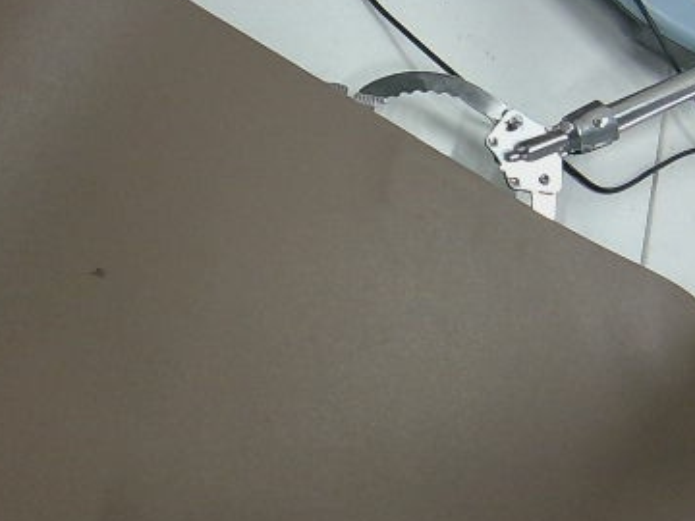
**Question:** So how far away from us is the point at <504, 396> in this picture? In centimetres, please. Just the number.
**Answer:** 33.1

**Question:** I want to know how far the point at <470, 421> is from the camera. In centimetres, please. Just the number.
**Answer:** 32.0

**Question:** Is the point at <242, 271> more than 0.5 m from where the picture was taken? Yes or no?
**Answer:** no

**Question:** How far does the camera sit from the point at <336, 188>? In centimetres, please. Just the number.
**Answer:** 33.1

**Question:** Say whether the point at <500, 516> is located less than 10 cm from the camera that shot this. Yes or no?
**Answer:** no

